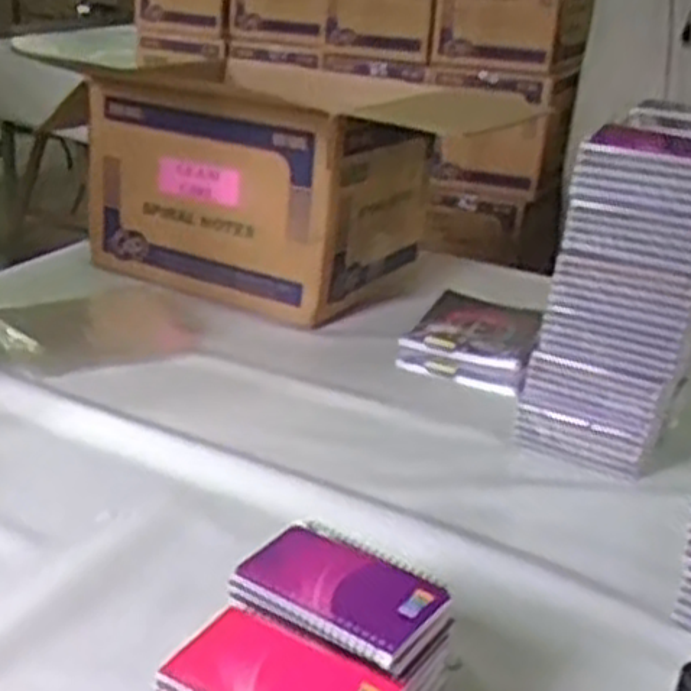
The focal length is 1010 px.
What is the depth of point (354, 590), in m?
0.694
